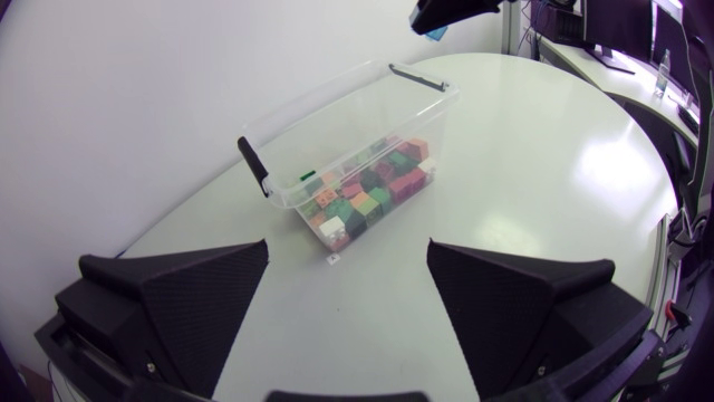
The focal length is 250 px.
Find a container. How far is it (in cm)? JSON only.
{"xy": [370, 151], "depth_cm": 25.9}
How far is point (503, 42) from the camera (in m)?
0.748
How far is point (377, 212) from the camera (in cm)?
38.1
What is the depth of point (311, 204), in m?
0.275
